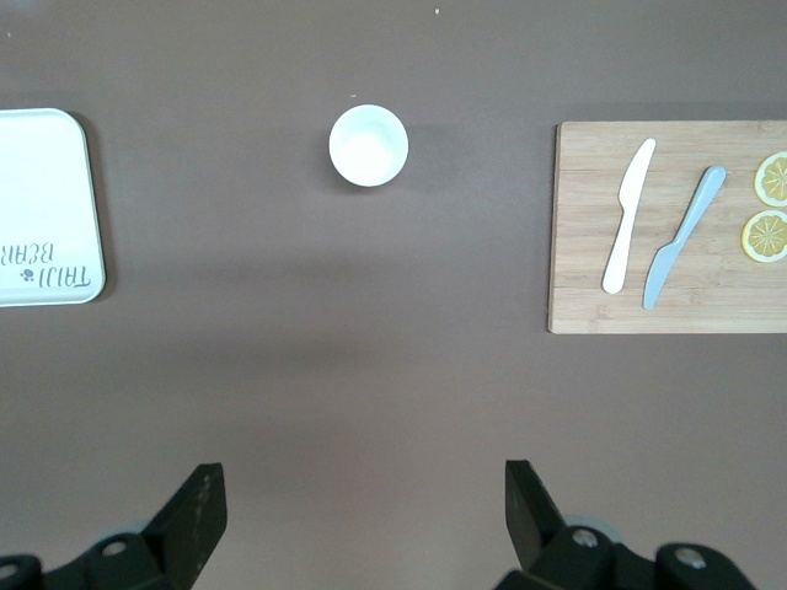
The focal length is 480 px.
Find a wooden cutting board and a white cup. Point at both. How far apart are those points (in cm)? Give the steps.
Wooden cutting board: pixel (717, 289), depth ≈ 54.2 cm
White cup: pixel (367, 144), depth ≈ 51.1 cm
Offset across the image ≈ 43.0 cm
Depth offset = 54.2 - 51.1 = 3.1 cm
Total distance = √(offset across the image² + depth offset²) = √(43.0² + 3.1²) = 43.1 cm
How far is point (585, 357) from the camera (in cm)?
57.2
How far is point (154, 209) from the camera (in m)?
0.551
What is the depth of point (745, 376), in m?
0.572
